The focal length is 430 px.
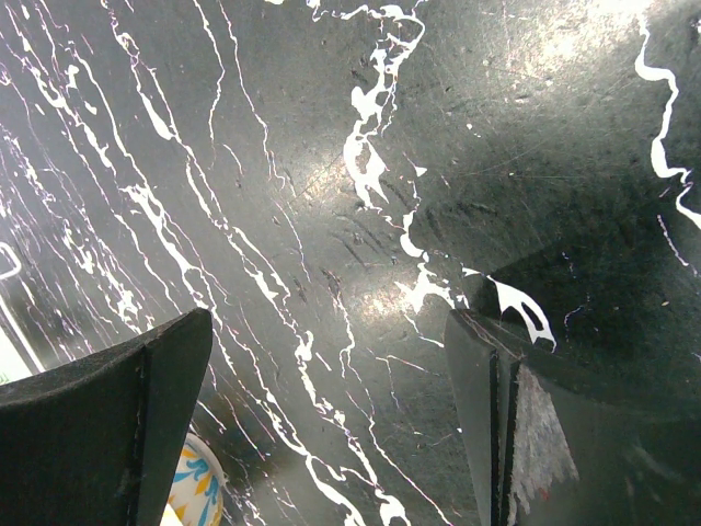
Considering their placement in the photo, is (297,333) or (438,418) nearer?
(438,418)

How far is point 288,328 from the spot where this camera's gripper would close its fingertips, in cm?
7.7

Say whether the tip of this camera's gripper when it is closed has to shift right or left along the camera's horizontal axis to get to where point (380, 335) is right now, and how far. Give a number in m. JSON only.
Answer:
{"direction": "right", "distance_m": 0.021}

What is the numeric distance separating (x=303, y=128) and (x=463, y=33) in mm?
69

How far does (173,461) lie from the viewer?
4.50 inches

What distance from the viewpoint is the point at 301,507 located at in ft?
0.961

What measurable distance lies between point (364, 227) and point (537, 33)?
0.278 feet

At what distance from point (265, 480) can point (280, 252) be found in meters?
0.195

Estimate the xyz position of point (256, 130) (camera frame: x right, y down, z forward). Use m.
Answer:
(-0.040, -0.057, 0.181)

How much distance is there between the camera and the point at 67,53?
24.0 centimetres

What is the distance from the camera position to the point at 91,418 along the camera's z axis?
7.6 centimetres

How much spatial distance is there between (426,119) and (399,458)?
160 millimetres

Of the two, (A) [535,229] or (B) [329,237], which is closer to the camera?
(A) [535,229]

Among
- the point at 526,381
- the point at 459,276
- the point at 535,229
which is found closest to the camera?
the point at 526,381

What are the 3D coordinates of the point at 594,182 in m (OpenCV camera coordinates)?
(0.066, -0.023, 0.116)

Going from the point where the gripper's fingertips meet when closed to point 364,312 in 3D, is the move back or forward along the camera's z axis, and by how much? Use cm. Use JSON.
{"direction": "forward", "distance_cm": 3.6}

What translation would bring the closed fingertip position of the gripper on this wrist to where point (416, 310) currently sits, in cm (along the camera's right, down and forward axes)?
(3.4, 0.0, 2.0)

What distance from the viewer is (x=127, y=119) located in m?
0.232

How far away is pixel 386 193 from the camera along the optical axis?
6.15 inches

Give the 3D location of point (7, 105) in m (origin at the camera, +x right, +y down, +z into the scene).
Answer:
(-0.252, -0.118, 0.312)

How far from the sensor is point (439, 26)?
0.124 metres

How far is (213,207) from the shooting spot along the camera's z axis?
21.8 centimetres

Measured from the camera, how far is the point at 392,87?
0.139m

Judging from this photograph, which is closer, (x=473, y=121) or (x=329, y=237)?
(x=473, y=121)

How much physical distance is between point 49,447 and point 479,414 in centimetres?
9.4

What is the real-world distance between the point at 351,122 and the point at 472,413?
104 mm

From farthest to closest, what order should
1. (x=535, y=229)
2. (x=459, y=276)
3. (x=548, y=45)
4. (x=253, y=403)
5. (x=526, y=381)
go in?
(x=253, y=403)
(x=459, y=276)
(x=535, y=229)
(x=548, y=45)
(x=526, y=381)
